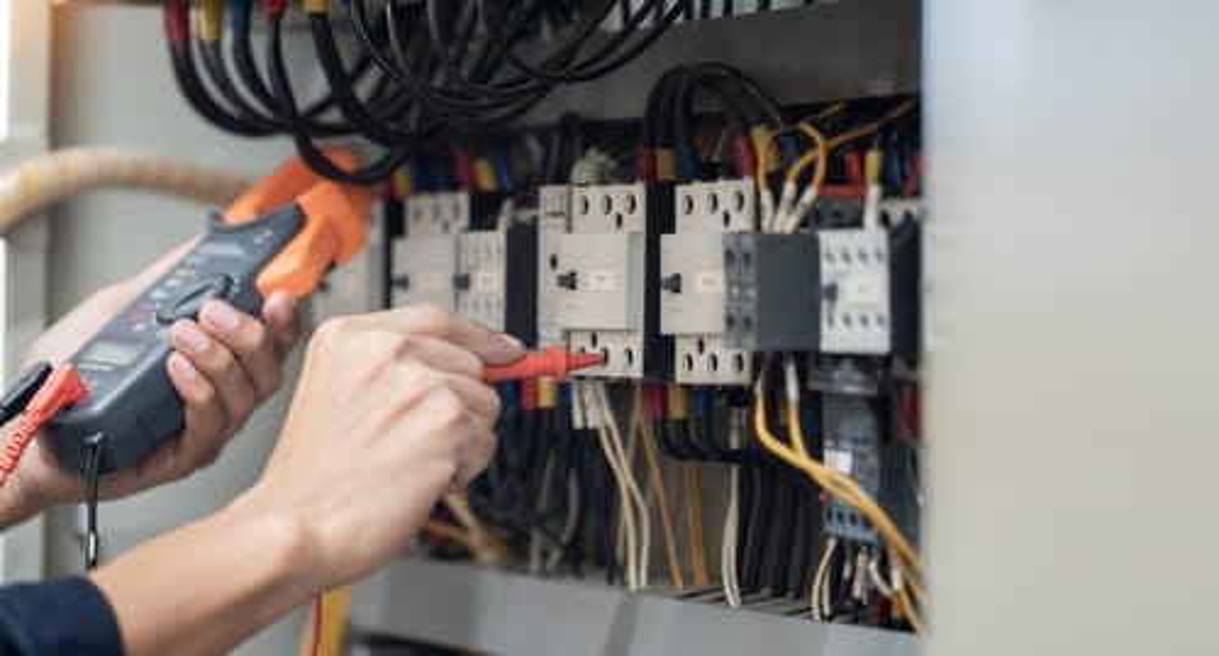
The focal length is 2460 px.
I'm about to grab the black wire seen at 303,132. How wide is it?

1 cm

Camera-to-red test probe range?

130 cm

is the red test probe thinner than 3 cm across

Yes

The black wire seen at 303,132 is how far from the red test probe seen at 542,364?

25 cm

